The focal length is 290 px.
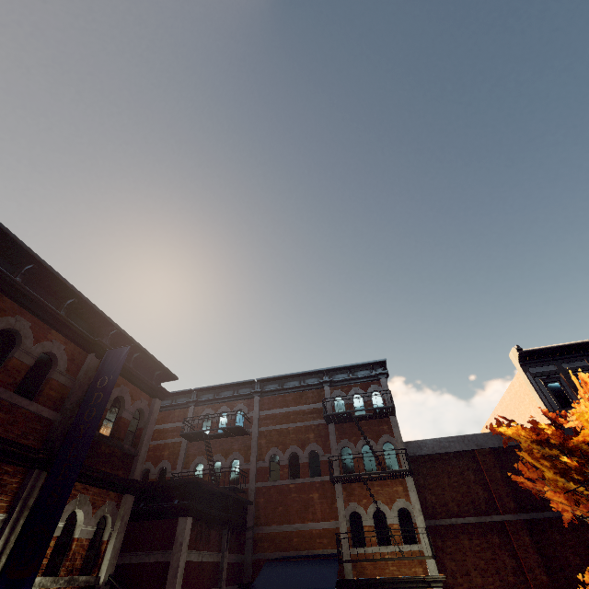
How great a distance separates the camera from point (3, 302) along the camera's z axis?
632 cm

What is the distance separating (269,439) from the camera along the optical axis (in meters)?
15.0

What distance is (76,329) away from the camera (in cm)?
770

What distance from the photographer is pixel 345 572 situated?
10977mm

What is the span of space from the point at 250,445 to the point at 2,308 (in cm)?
1218

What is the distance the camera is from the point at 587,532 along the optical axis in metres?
11.9

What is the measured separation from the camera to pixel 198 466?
49.9 feet

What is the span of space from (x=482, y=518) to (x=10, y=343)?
58.8 ft

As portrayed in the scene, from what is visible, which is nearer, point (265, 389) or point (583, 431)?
point (583, 431)

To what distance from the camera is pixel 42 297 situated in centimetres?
714

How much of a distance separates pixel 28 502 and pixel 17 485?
42cm

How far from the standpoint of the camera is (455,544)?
12.6 m

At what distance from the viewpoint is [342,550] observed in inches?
449

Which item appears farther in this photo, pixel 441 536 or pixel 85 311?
pixel 441 536

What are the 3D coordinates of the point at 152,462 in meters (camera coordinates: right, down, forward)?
(-7.60, 8.98, 15.74)

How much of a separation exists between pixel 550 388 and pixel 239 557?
1807cm

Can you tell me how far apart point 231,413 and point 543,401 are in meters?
17.1

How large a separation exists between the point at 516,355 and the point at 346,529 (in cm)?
1394

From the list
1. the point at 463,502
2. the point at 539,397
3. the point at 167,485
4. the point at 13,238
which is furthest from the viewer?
the point at 539,397

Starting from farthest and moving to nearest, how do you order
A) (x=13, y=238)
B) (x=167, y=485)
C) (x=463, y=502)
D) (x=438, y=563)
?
(x=463, y=502) → (x=438, y=563) → (x=167, y=485) → (x=13, y=238)

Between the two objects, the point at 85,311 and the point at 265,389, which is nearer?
the point at 85,311

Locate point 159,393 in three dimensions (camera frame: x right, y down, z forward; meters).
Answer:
(-4.73, 3.47, 10.33)

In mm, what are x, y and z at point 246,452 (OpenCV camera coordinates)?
(-2443, 7980, 14891)
